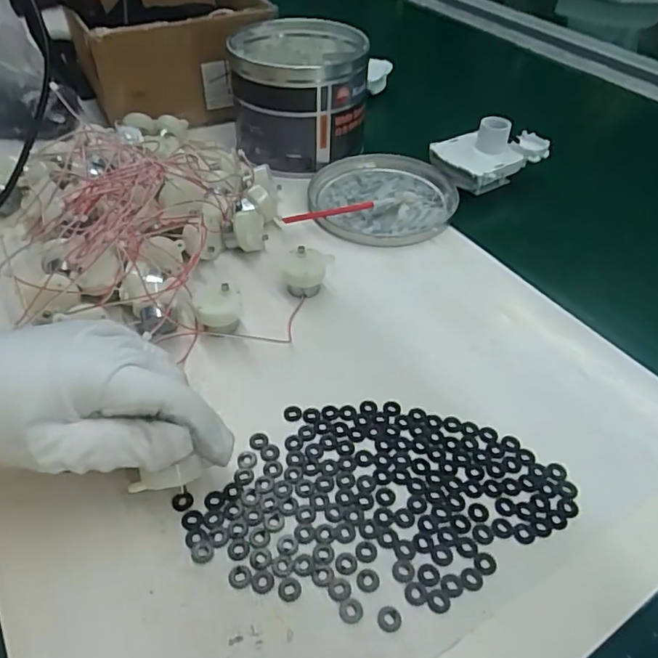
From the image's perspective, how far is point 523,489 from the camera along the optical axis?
0.296m

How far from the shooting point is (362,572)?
0.263m

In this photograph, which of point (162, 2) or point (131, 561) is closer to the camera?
point (131, 561)

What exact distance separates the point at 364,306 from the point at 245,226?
11.5 centimetres

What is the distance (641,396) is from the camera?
0.336 m

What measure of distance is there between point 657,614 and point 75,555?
27.6 cm

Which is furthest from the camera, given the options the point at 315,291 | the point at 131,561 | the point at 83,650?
the point at 315,291

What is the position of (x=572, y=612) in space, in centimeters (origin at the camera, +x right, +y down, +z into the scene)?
(11.2, 13.0, 25.3)

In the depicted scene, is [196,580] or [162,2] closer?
[196,580]

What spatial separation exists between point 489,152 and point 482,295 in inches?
6.84

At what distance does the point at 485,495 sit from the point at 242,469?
13.1 cm

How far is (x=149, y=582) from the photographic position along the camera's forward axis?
257 mm

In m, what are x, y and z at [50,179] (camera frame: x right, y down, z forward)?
(-0.233, -0.125, 0.457)

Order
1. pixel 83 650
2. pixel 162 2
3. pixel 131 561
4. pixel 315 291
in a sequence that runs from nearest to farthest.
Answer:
pixel 83 650
pixel 131 561
pixel 315 291
pixel 162 2

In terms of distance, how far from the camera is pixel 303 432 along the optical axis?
318mm

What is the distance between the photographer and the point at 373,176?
51.9cm

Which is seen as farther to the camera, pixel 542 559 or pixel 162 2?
pixel 162 2

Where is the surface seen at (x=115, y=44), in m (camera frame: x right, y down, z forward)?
(-0.194, -0.258, 0.494)

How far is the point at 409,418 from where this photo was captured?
1.070ft

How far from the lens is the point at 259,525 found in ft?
0.916

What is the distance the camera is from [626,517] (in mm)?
286

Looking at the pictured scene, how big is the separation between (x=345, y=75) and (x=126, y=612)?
1.382 ft

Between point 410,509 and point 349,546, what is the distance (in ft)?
0.124
